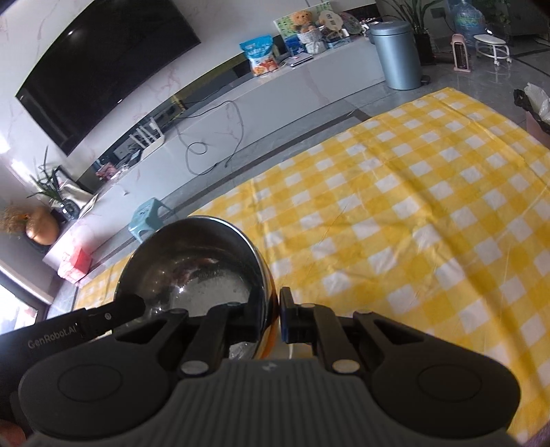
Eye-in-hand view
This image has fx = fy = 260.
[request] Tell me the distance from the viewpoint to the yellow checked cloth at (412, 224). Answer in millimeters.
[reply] 298
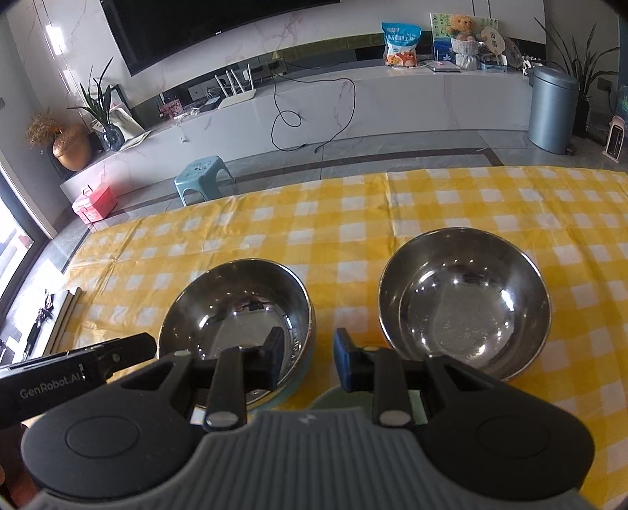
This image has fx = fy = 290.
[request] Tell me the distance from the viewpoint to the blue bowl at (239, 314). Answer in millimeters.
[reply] 244
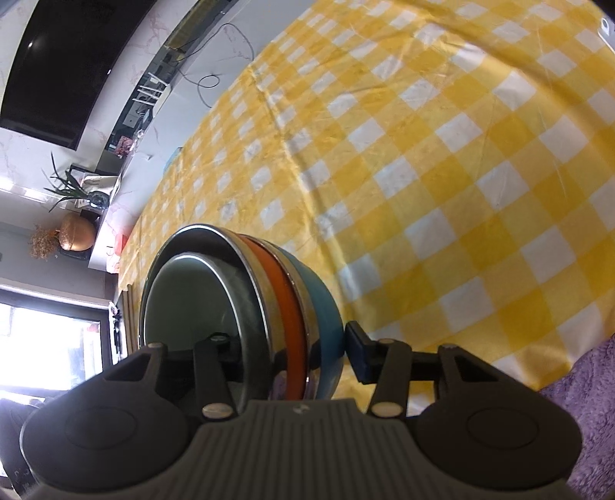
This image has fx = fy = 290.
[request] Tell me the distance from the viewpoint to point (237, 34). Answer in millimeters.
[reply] 1077
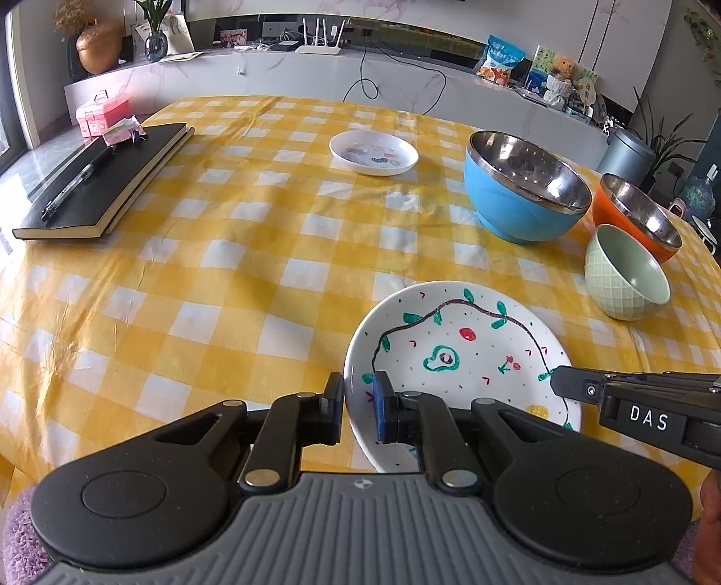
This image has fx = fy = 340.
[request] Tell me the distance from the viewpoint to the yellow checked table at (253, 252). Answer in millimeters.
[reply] 238
